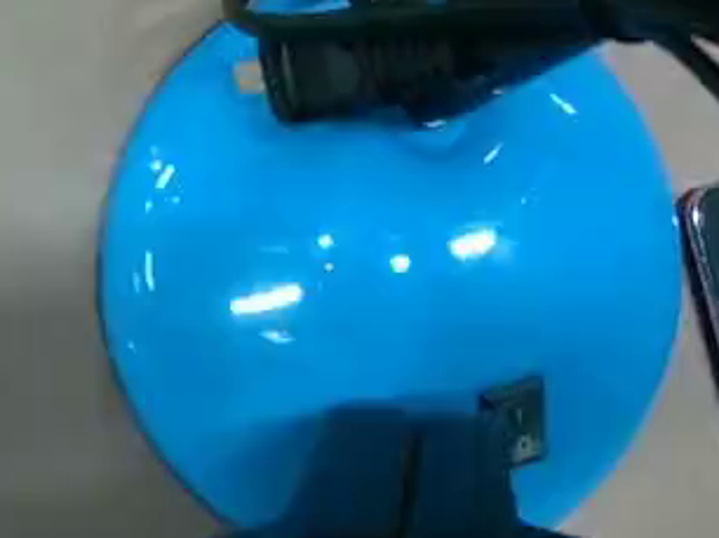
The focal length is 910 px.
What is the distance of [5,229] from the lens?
0.192 meters

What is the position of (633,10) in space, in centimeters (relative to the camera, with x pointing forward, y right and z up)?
(10.8, 3.4, 3.2)

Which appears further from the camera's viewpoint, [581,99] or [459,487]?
[581,99]

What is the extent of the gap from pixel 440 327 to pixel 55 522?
3.46 inches

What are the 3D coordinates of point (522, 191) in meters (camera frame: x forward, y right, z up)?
(0.215, 0.039, 0.019)

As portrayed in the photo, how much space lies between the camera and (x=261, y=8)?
201 mm

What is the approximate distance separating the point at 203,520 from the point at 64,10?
0.366 feet

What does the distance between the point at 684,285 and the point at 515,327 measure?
2.27 inches

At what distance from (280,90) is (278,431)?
0.076 m

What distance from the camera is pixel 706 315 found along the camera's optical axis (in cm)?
24.2

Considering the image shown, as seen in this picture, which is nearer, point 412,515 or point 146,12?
point 412,515

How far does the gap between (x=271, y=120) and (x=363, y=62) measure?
49mm

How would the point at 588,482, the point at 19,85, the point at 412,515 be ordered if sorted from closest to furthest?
the point at 412,515 < the point at 19,85 < the point at 588,482

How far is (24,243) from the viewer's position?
0.634 feet

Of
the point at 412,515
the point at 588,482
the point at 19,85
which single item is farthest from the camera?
the point at 588,482

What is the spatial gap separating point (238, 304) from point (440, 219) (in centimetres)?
4.9

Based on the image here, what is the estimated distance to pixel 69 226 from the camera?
19.6cm

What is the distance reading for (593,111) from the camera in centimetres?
22.1

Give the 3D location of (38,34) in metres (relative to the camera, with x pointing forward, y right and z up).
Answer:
(0.195, -0.066, 0.049)

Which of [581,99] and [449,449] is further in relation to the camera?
[581,99]

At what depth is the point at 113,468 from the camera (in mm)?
198

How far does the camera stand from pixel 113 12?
0.199 metres

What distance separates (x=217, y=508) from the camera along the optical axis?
19.6cm
